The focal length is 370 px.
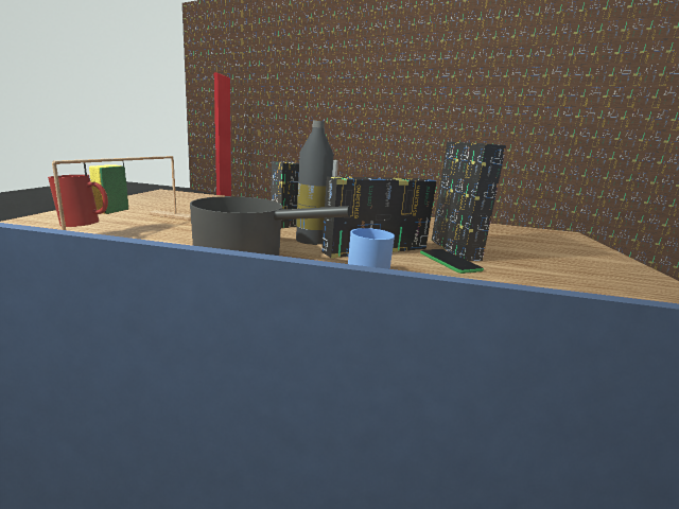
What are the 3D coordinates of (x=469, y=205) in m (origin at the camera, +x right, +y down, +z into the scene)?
(0.324, -0.123, 0.917)

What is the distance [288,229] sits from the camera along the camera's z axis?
111.0 cm

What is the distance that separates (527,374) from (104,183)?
94.8 centimetres

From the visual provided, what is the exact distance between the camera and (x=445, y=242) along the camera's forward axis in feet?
3.400

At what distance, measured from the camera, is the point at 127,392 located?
595mm

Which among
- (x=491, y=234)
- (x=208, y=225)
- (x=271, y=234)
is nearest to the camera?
(x=208, y=225)

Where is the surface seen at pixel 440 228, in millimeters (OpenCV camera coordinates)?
(292, -75, 1062)

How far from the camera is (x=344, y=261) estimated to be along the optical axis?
86.5 cm

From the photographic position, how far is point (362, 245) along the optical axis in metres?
0.701

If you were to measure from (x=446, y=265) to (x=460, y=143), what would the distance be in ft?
1.087

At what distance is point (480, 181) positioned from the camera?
883mm

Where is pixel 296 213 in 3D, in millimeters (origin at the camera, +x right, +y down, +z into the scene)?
(-91, -86, 775)

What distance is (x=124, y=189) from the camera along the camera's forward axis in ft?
3.049

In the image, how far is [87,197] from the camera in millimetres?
824

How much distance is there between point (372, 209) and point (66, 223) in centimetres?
69.1

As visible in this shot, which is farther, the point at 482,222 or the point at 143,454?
the point at 482,222

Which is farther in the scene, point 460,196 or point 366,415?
point 460,196

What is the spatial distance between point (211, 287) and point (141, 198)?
1.058m

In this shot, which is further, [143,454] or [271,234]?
[271,234]

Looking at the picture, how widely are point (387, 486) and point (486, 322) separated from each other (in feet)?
1.032

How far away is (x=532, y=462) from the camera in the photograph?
529mm

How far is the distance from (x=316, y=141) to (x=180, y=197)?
2.604ft

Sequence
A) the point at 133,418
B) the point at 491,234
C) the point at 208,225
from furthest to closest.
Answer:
the point at 491,234 > the point at 208,225 > the point at 133,418
